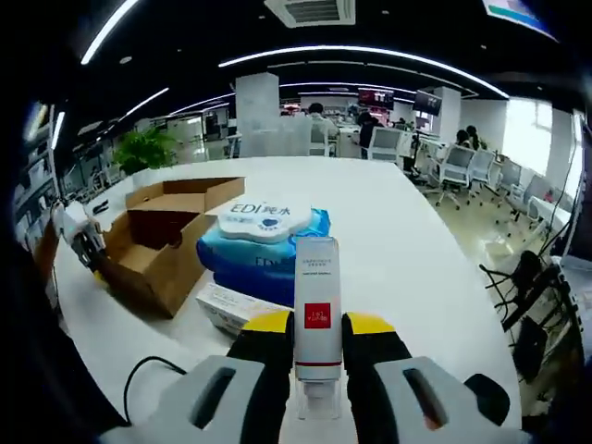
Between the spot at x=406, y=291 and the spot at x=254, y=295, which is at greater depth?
The spot at x=406, y=291 sits farther back.
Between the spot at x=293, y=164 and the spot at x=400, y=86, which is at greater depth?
The spot at x=400, y=86 sits farther back.
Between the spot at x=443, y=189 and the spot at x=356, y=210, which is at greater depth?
The spot at x=443, y=189 sits farther back.
